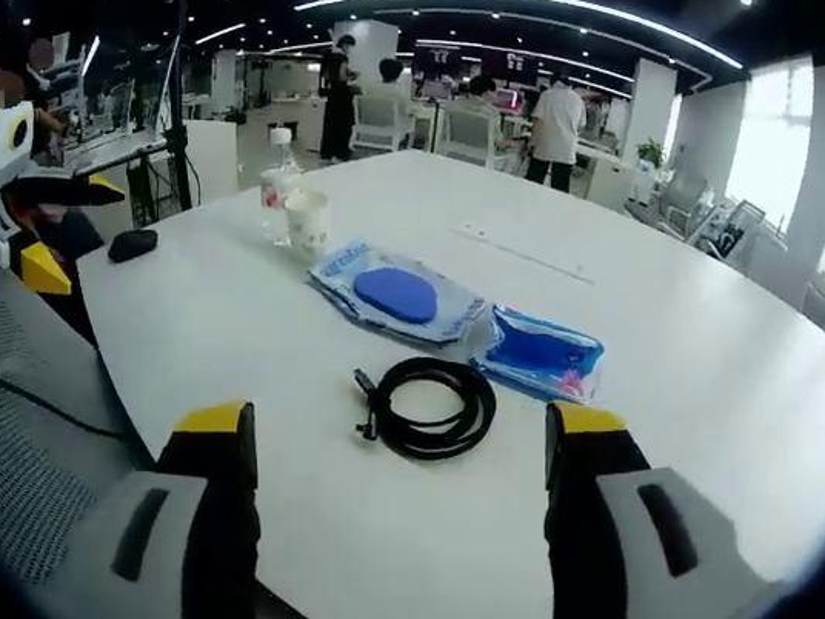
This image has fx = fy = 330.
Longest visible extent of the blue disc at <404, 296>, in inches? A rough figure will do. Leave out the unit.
4
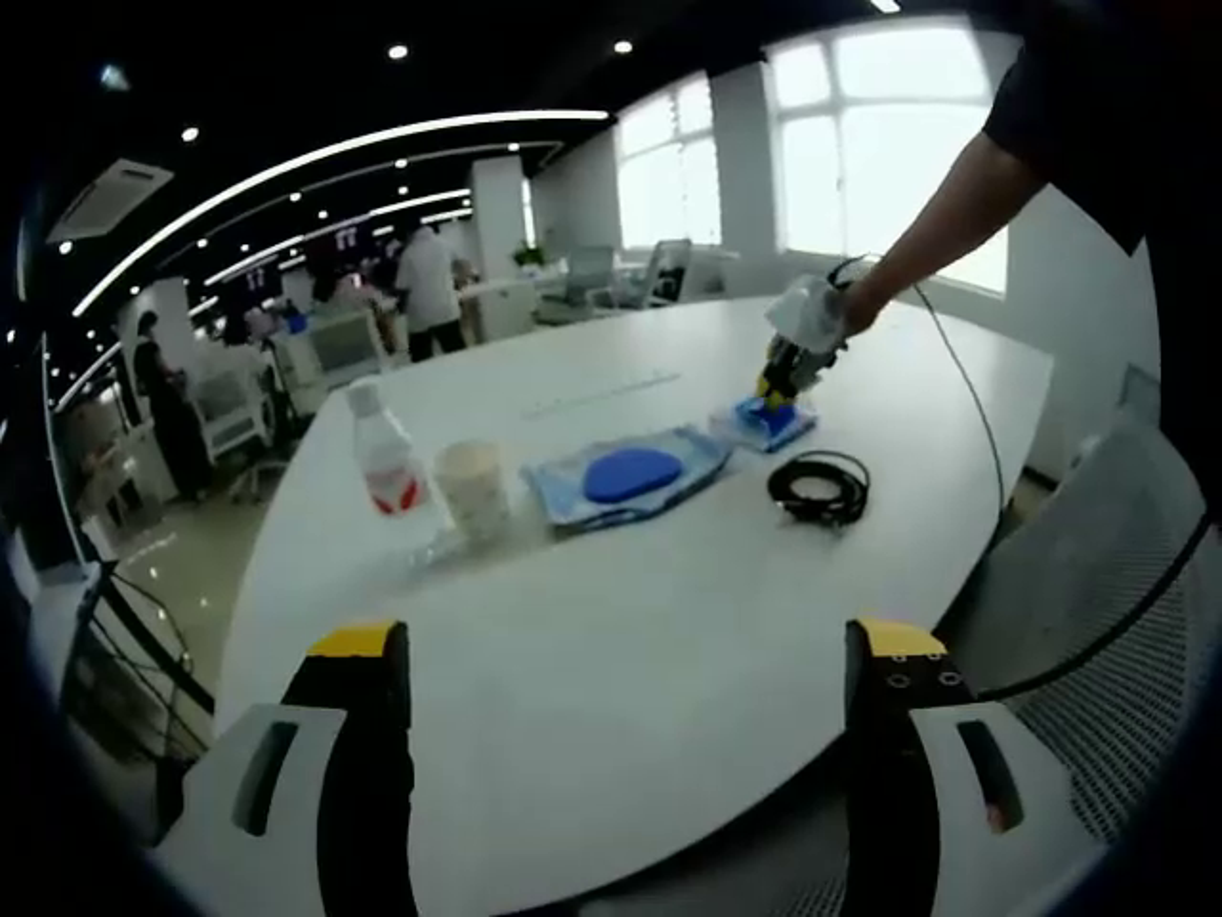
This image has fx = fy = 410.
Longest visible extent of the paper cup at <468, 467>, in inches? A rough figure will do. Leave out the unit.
4
